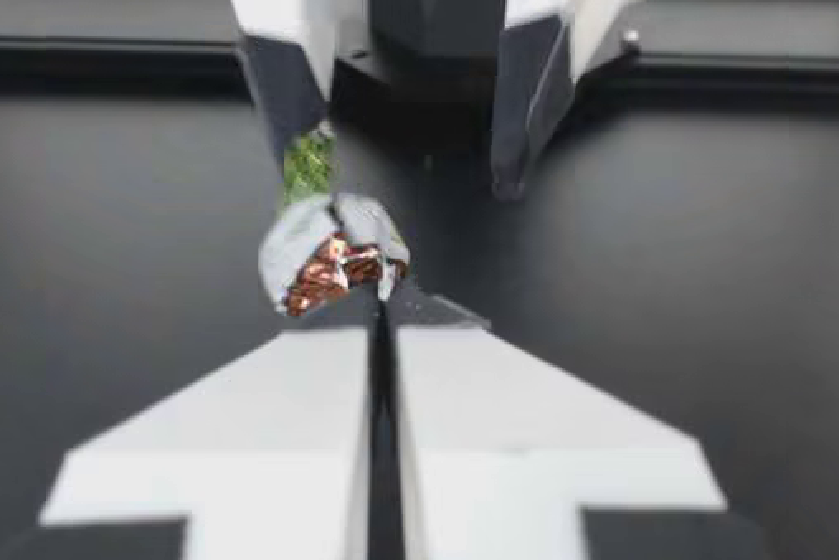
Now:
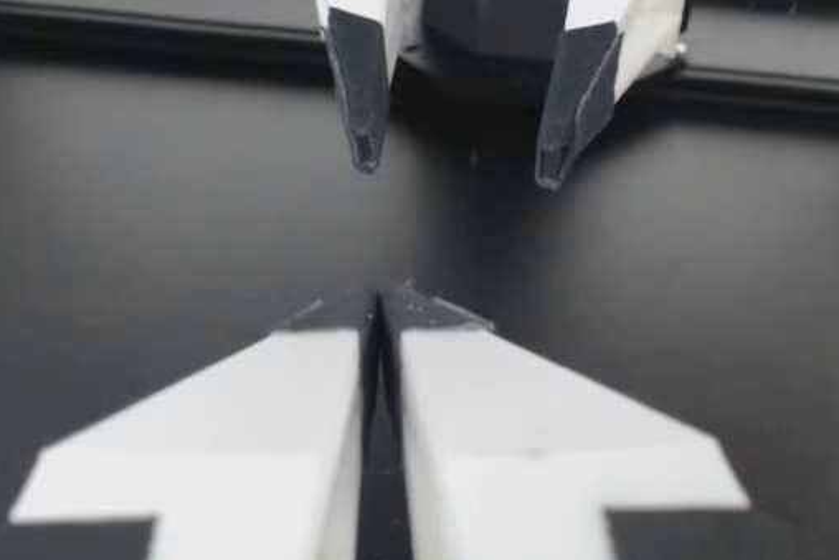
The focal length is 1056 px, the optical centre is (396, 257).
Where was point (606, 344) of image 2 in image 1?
[574, 340]
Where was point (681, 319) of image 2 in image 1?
[648, 310]
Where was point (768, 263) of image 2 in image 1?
[734, 247]
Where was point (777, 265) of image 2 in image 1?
[742, 248]
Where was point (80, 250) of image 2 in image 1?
[38, 282]
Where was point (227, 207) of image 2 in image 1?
[185, 228]
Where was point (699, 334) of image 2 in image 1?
[667, 324]
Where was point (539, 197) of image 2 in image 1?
[500, 196]
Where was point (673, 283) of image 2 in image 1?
[638, 274]
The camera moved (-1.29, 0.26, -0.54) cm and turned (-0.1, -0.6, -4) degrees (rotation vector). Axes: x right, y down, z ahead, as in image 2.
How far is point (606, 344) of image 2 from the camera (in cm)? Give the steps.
Same point in image 1: (574, 340)
Lens distortion: small
With the camera's turn undone = (574, 340) rotated by (0.1, 0.6, 4) degrees = (579, 351)
Shift in x = 579 - 606 = -27 px
Pixels from centre = 579 - 396 = 183 px
Depth = (focal length * move right - pixels from centre * move ahead) / shift = (1056 * (-1.29) - 183 * (-0.54)) / (-27) = (-1362.24 - (-98.82)) / (-27) = -1263.42 / (-27) = 46.8 cm
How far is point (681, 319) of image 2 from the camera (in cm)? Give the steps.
Same point in image 1: (648, 310)
Lens distortion: small
With the camera's turn undone = (648, 310) rotated by (0.1, 0.6, 4) degrees = (655, 326)
Shift in x = 655 - 681 = -26 px
Pixels from centre = 655 - 396 = 259 px
Depth = (focal length * move right - pixels from centre * move ahead) / shift = (1056 * (-1.29) - 259 * (-0.54)) / (-26) = (-1362.24 - (-139.86)) / (-26) = -1222.38 / (-26) = 47.0 cm
